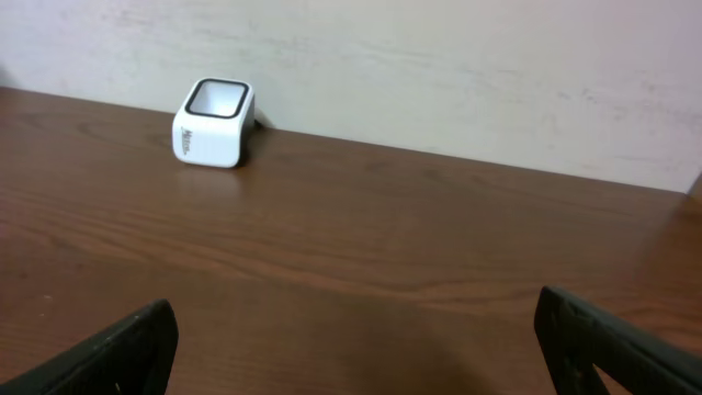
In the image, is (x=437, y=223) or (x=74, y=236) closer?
(x=74, y=236)

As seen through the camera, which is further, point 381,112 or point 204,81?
point 381,112

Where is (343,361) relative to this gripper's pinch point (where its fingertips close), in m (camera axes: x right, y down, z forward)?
(-0.003, 0.089, 0.170)

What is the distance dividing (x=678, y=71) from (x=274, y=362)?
676 millimetres

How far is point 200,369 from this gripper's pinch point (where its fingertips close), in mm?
202

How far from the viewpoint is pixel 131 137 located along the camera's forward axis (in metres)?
0.525

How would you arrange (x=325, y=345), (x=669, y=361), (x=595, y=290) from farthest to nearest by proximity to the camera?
(x=595, y=290)
(x=325, y=345)
(x=669, y=361)

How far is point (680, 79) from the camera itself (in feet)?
1.729

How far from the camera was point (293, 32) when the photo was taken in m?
0.536

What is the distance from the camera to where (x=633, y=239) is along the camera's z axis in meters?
0.468

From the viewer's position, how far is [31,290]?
0.282 m

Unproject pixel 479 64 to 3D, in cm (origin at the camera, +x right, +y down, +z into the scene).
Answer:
(20.0, -20.0, 53.7)

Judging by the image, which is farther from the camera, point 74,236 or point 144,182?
point 144,182

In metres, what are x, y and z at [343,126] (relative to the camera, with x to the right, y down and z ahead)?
(-0.007, -0.118, 0.606)

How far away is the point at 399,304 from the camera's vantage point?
0.319m

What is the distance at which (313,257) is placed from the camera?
1.170ft

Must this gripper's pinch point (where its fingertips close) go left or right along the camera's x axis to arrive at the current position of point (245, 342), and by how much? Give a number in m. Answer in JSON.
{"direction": "left", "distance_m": 0.077}

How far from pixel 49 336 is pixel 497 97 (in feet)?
1.973

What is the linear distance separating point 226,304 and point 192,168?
242mm

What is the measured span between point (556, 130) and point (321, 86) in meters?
0.390

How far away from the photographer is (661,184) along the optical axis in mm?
613

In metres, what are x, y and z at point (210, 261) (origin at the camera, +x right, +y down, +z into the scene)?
(-0.130, 0.062, 0.334)

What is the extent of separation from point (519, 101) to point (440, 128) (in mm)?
127

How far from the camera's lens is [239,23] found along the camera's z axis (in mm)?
536

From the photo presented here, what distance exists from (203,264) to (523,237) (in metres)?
0.367

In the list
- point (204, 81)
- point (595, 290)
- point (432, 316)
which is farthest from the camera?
point (204, 81)

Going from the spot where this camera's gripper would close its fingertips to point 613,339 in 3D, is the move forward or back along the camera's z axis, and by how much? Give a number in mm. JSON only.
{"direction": "back", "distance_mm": 25}
